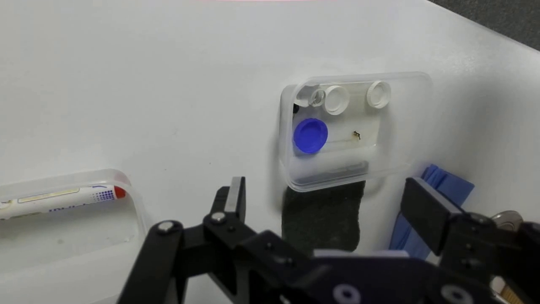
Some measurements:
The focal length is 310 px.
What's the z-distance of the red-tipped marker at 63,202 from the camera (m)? around 0.254 m
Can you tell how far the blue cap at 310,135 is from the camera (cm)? around 34.0 cm
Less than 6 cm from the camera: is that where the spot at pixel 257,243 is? nope
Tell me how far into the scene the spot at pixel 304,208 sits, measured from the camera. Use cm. around 38.5 cm
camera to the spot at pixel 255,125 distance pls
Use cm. around 31.6 cm
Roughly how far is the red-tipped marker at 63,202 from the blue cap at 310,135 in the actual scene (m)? around 0.238 m
